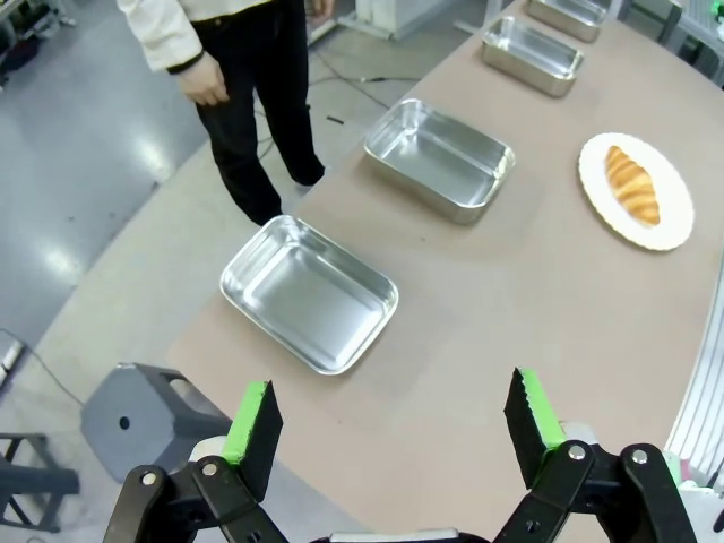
In this picture, how far from the camera is the surface at column 70, row 272? Give it in m.
1.6 m
How far does the camera sit from the surface at column 437, row 447? Give it in m.
0.4 m
How far is the surface at column 427, row 61 away from the surface at column 653, row 287? Give it in m.
1.8 m
